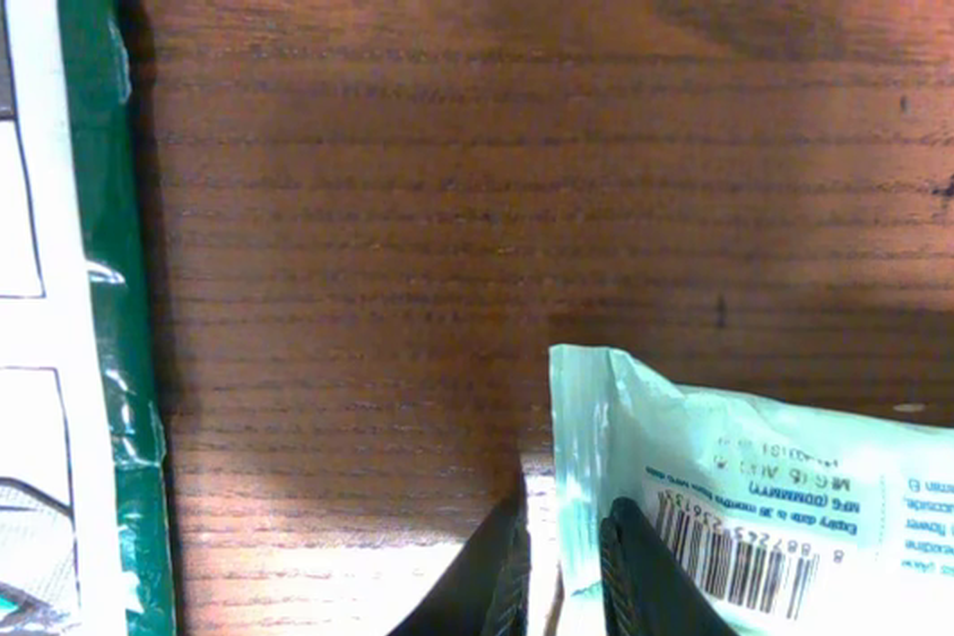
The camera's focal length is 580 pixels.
So, is the barcode near (757, 572) currently right of my fingers?
yes
Is the package near (861, 529) right or left of the gripper's fingertips from this viewpoint?
right
